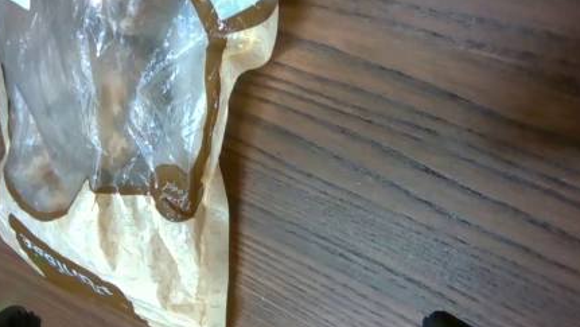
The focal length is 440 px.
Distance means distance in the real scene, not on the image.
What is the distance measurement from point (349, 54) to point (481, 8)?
34 mm

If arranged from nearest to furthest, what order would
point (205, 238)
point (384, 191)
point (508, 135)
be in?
point (508, 135), point (384, 191), point (205, 238)

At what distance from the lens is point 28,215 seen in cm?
17.5

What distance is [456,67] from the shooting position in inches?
4.62

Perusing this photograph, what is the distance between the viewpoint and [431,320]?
0.09m

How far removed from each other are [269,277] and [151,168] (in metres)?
0.07

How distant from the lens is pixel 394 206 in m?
0.14

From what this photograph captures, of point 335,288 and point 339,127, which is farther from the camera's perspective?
point 335,288

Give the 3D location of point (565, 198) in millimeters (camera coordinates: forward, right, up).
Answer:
(120, 70, -9)

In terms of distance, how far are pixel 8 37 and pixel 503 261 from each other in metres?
0.18

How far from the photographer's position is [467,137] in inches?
4.85

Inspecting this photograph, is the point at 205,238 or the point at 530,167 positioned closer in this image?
the point at 530,167

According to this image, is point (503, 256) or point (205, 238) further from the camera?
point (205, 238)

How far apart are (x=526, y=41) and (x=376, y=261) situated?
79 millimetres

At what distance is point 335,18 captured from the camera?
124 millimetres

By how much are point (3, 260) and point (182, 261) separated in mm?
193

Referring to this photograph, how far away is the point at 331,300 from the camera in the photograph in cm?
16.6

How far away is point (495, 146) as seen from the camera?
0.398 ft

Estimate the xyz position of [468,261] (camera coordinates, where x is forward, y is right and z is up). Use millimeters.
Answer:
(138, 53, -30)

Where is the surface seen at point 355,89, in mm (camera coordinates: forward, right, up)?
(130, 19, 21)

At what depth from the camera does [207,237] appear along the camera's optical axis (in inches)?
6.45

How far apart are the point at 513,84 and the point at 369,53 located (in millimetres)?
36

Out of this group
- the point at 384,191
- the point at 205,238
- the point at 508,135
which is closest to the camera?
the point at 508,135
